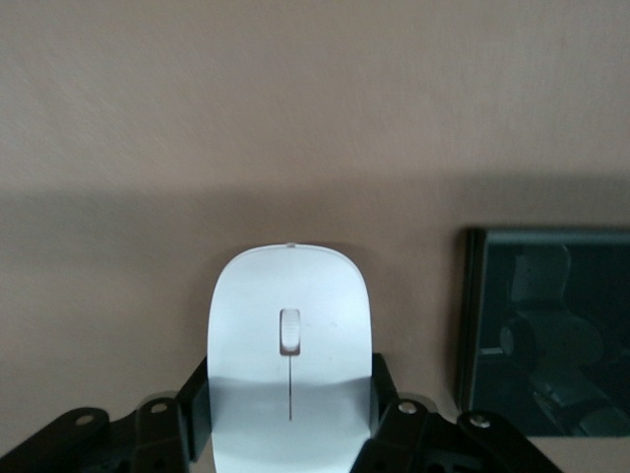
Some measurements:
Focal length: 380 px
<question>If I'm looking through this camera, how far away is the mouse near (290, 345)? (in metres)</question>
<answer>0.134 metres.</answer>
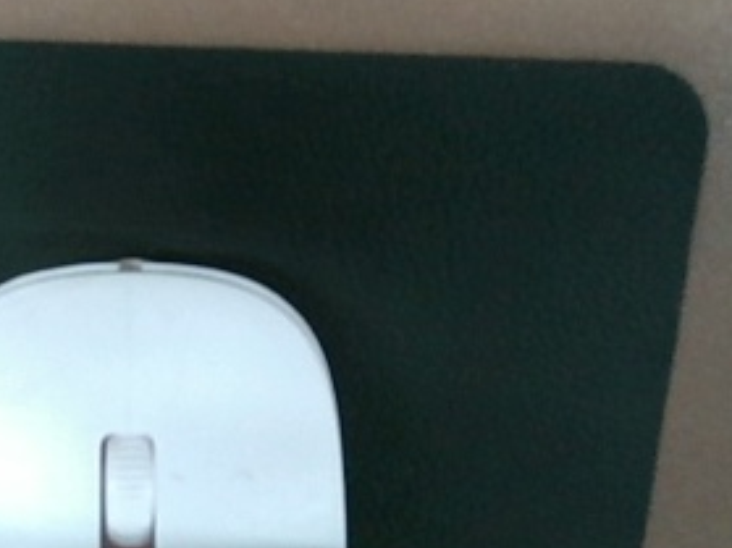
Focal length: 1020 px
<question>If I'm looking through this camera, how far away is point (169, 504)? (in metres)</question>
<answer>0.140 metres.</answer>
